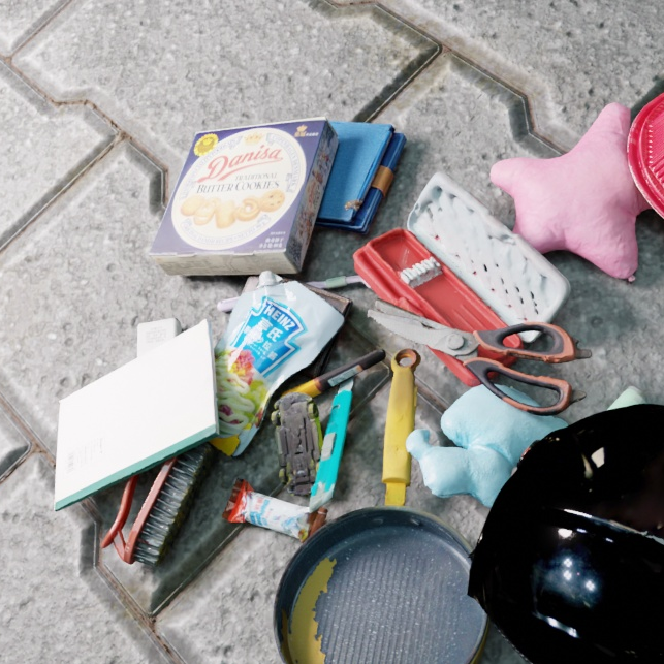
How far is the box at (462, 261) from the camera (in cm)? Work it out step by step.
Edges: (415, 201), (554, 317)
Actual span ≈ 18.5 cm
Span in the image = √((554 - 415)² + (317 - 201)²) = 181 px
Focal length ≈ 950 px
Distance = focal length · actual span / span in the image = 950 · 18.5 / 181 = 97.1 cm
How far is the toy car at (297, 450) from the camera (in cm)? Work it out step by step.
Edges: (292, 392), (308, 496)
Actual span ≈ 10.7 cm
Span in the image = √((308 - 292)² + (496 - 392)²) = 105 px
Distance = focal length · actual span / span in the image = 950 · 10.7 / 105 = 96.8 cm
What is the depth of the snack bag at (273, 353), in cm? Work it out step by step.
Edges: (344, 303), (225, 454)
Actual span ≈ 20.3 cm
Span in the image = √((344 - 225)² + (454 - 303)²) = 192 px
Distance = focal length · actual span / span in the image = 950 · 20.3 / 192 = 100.4 cm
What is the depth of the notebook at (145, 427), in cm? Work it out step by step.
Edges: (206, 319), (56, 510)
Actual span ≈ 25.4 cm
Span in the image = √((206 - 56)² + (510 - 319)²) = 243 px
Distance = focal length · actual span / span in the image = 950 · 25.4 / 243 = 99.3 cm
